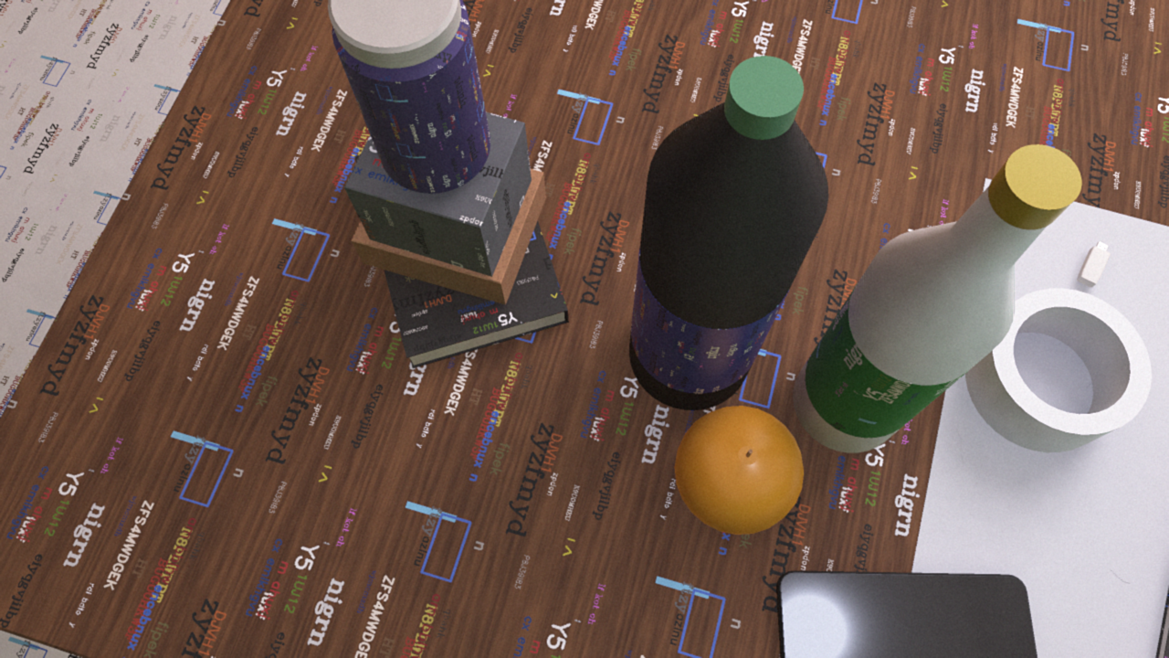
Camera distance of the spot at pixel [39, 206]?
64.1in.
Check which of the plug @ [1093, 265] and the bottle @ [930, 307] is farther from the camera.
The plug.
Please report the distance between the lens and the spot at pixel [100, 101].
67.3in.
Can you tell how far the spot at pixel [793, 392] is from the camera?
25.4in.
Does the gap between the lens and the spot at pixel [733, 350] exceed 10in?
Yep.
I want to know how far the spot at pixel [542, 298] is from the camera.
25.5in.
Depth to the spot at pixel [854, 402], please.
21.4in.
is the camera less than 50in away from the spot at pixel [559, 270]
Yep.
